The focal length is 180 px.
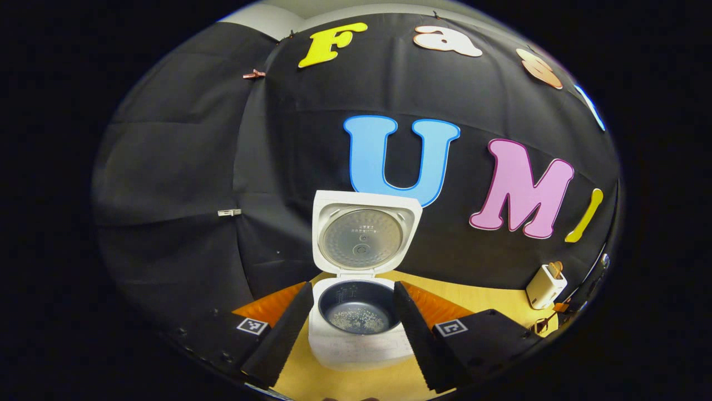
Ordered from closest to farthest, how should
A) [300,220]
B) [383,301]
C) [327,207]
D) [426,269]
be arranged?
[327,207] → [383,301] → [426,269] → [300,220]

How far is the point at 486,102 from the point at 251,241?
1.01 m

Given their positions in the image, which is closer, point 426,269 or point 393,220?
point 393,220

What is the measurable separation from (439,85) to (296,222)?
76.6cm

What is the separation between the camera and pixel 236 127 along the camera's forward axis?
524 mm

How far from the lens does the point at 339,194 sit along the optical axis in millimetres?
342

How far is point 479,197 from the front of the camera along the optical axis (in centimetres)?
42.2

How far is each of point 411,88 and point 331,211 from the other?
432 millimetres

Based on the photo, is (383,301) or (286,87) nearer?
(383,301)

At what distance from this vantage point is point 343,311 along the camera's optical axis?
1.325 ft

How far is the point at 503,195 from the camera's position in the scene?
0.38 meters

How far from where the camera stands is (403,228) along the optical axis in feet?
1.29

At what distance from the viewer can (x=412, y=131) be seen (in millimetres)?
431

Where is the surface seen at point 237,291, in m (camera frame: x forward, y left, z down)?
(0.591, 0.537, 0.439)

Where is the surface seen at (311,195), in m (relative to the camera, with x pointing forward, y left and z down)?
(0.650, 0.163, -0.045)

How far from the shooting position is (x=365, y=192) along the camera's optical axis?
0.56 meters

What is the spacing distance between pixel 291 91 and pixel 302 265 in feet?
2.80
